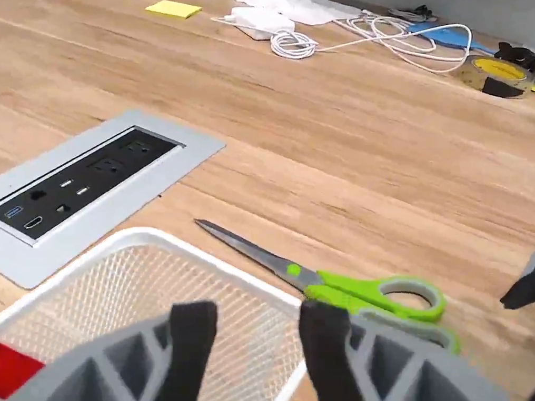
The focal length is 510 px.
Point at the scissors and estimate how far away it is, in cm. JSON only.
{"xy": [422, 318], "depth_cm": 32.9}
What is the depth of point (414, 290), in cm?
35.8
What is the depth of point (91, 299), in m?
0.203
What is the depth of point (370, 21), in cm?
97.5
